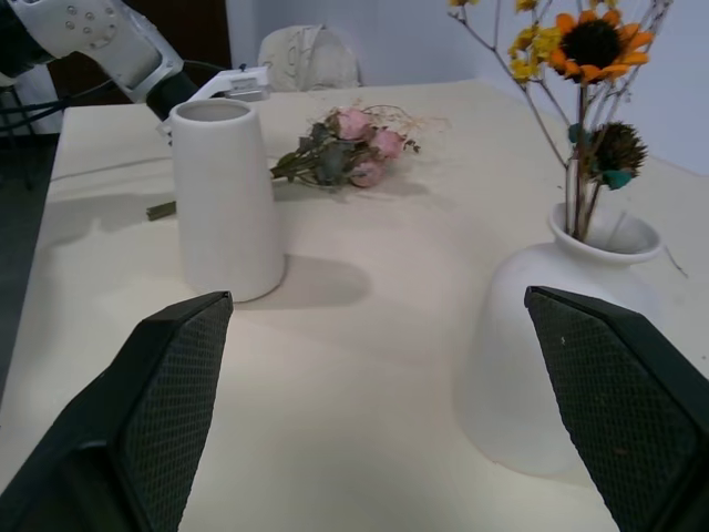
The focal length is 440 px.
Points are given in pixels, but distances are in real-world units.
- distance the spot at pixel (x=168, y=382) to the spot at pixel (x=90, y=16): 40 cm
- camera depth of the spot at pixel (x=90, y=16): 35 cm
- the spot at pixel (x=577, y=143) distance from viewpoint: 19 cm
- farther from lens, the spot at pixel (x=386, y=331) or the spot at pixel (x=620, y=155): The spot at pixel (x=386, y=331)
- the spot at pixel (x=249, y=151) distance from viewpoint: 29 cm
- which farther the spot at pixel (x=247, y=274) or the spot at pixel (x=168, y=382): The spot at pixel (x=247, y=274)
